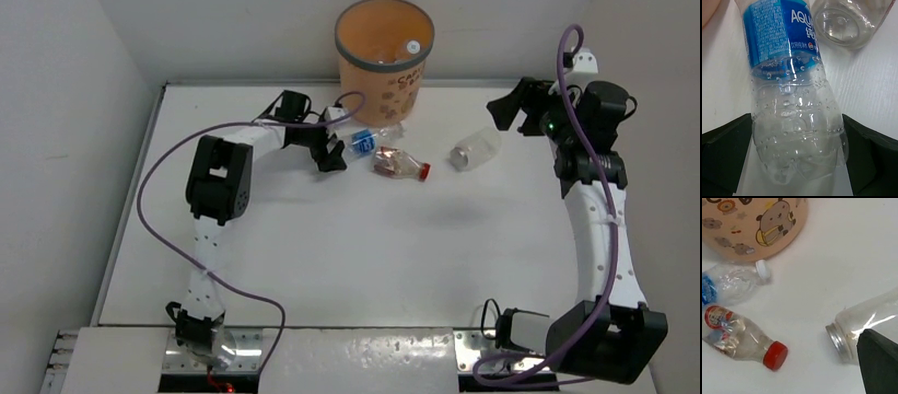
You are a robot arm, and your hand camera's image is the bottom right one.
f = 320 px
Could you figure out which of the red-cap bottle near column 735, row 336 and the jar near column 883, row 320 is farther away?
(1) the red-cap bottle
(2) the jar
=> 1
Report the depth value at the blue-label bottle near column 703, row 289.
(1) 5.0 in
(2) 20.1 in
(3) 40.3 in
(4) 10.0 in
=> 2
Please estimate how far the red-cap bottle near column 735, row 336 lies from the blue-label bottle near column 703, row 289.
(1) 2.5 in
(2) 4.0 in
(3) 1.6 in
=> 2
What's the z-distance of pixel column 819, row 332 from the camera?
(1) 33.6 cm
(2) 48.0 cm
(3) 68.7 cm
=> 2
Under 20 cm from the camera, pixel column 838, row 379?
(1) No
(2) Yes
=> 1
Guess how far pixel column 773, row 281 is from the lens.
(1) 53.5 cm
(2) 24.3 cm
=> 1
